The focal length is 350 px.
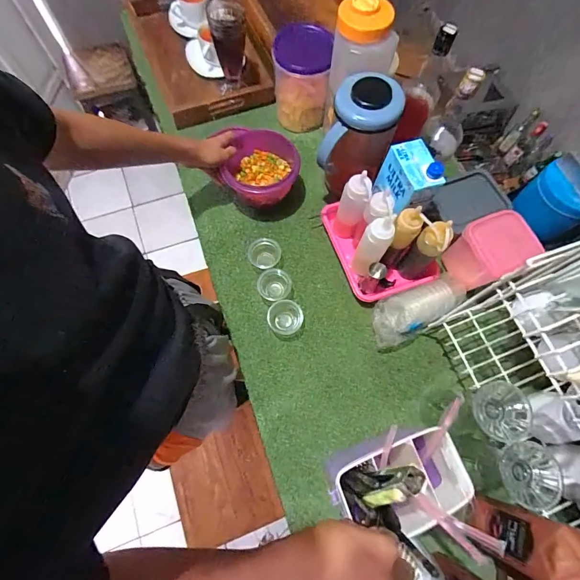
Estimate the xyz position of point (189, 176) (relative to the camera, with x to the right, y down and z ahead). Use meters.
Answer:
(-0.222, -0.252, 0.777)

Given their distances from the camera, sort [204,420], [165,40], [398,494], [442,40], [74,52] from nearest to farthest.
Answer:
[398,494] → [204,420] → [442,40] → [165,40] → [74,52]

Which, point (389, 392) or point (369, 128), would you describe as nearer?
point (369, 128)

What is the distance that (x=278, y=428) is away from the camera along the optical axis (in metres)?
0.613

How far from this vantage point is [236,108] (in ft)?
2.683

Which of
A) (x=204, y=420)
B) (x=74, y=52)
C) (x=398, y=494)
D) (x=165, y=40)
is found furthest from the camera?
(x=74, y=52)

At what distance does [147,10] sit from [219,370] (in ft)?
2.959

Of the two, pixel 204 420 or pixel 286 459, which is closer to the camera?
pixel 204 420

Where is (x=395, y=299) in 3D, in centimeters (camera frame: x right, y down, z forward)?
(19.6, 1.8, 65.5)

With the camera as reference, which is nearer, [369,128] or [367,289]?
[369,128]

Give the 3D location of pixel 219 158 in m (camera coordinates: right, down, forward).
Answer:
(-0.129, -0.242, 0.643)

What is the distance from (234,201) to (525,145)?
1566 mm

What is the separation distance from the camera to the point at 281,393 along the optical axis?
632 millimetres

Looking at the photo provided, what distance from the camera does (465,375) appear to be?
0.653m

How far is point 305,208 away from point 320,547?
1.993ft

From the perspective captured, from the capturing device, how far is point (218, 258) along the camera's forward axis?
0.710 metres

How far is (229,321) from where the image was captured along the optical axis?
0.673m

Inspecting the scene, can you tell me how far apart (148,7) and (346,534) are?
112.9 centimetres

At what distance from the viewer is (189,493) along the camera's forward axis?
120.0 cm

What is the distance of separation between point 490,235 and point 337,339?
32.5 cm

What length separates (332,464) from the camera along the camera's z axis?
23.42 inches

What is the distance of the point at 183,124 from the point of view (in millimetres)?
788

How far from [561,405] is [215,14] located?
0.927 metres
